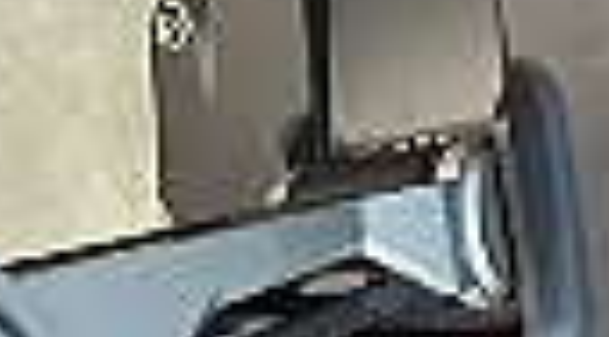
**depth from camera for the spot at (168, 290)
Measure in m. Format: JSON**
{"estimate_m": 0.233}

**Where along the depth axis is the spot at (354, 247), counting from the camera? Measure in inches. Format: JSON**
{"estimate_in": 13.3}

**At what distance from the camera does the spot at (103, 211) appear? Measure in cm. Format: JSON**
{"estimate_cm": 127.2}

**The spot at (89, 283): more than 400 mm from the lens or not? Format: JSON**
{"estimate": false}

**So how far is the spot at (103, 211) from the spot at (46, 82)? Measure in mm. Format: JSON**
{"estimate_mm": 295}

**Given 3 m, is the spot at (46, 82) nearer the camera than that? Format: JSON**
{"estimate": true}

